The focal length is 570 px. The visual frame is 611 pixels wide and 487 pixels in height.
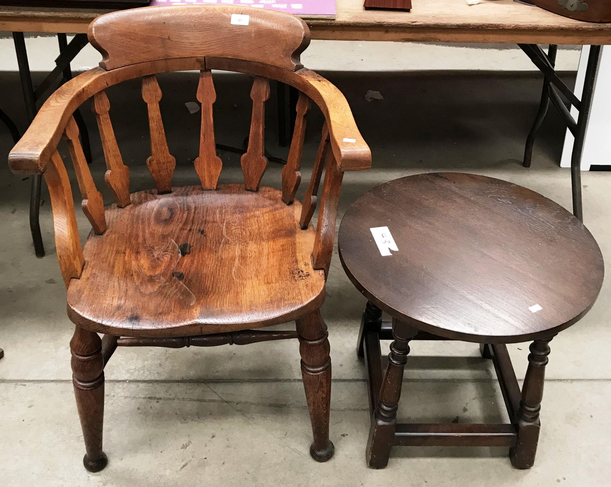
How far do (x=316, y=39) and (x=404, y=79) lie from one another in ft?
6.27

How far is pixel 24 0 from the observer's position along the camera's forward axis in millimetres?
1476

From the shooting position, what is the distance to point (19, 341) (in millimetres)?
1634

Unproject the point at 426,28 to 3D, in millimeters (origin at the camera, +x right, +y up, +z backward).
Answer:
(317, 565, -1509)

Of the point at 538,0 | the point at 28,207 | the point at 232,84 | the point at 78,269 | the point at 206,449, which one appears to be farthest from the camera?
the point at 232,84

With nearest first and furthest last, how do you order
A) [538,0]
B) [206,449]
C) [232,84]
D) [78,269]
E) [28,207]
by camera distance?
[78,269]
[206,449]
[538,0]
[28,207]
[232,84]

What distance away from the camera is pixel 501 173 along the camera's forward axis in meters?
2.46

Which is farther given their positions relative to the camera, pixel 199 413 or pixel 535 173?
pixel 535 173

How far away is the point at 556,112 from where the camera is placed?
9.63 feet

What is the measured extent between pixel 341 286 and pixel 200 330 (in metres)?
0.89

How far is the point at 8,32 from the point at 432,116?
9.09 ft

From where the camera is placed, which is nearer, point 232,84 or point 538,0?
point 538,0

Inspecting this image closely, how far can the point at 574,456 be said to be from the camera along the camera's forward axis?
1.37 meters

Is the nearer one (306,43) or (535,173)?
(306,43)

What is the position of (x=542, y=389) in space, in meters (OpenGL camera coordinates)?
(0.50, -0.31, -1.22)

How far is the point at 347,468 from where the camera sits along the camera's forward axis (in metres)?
1.34

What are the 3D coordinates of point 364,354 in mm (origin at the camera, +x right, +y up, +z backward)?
(166, -310, -1605)

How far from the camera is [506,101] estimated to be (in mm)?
3062

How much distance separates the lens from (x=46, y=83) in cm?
188

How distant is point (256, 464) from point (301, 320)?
0.43m

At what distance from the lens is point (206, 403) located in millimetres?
1482

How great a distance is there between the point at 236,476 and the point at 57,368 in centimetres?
60

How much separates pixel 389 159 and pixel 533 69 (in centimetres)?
148
